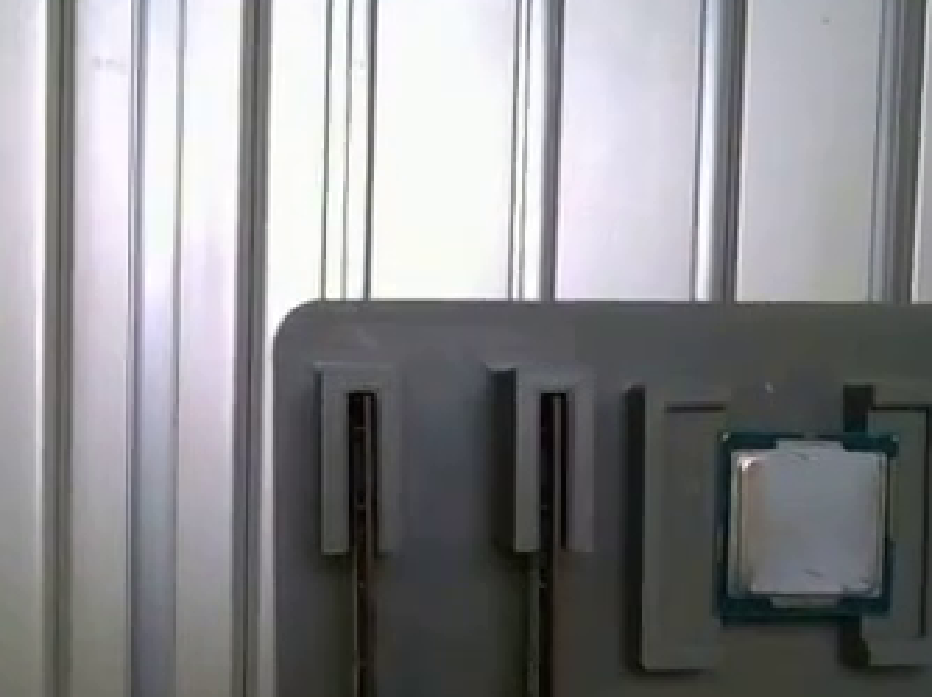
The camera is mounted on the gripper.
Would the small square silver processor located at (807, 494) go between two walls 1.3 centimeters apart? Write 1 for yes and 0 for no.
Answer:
0
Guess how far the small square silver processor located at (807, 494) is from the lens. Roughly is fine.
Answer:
The depth at the small square silver processor located at (807, 494) is 22 centimeters.
